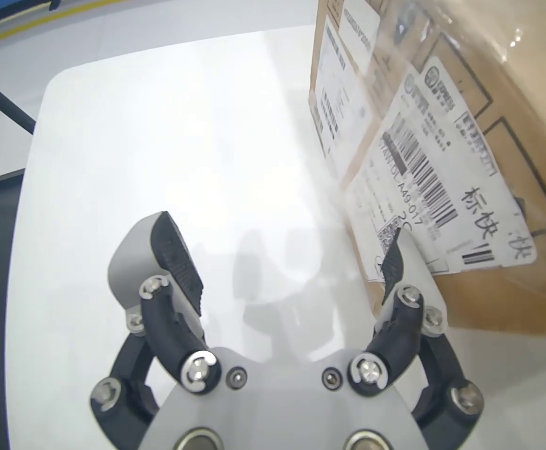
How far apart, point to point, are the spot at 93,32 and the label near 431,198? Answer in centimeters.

211.9cm

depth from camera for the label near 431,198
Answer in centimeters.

8.9cm

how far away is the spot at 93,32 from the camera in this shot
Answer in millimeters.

1340mm

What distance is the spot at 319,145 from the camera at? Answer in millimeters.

237mm

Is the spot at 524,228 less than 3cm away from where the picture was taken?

No

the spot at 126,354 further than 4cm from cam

Yes

